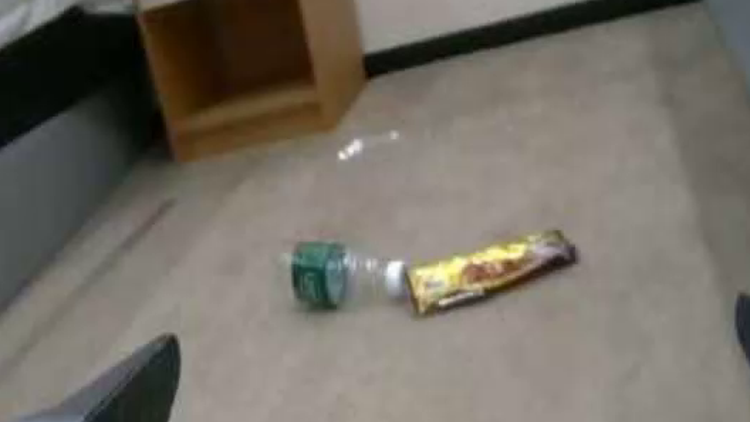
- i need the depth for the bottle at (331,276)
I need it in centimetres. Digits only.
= 88.9
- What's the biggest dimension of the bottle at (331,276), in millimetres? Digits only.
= 148
